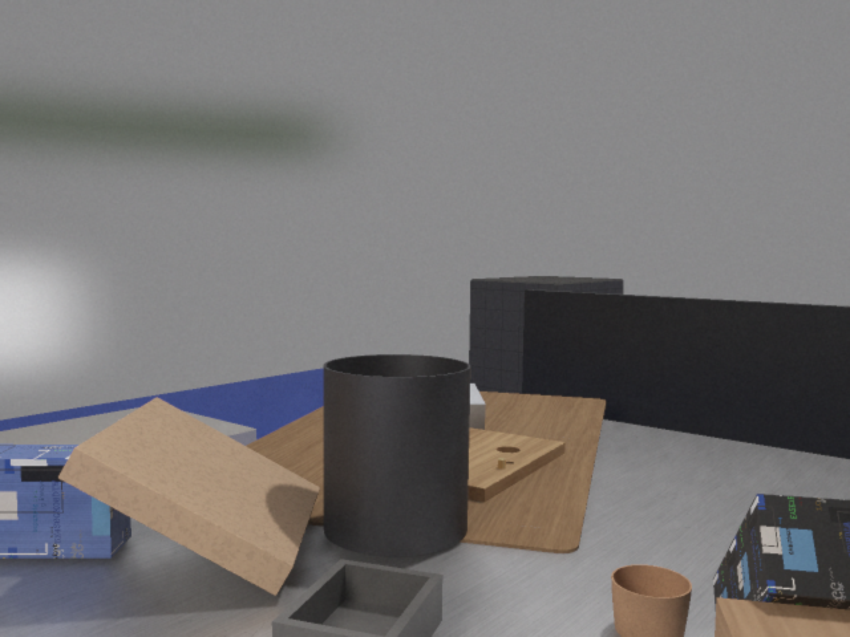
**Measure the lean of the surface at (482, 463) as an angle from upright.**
90°

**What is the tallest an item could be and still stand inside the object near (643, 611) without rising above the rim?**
2.9cm

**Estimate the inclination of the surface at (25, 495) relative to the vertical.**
0°

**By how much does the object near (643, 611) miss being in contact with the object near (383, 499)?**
14.6cm

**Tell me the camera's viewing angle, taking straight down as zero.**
85°

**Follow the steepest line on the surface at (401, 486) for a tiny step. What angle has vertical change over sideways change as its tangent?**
90°

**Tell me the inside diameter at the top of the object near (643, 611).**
4.5cm

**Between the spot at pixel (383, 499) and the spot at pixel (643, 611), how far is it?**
20.3cm

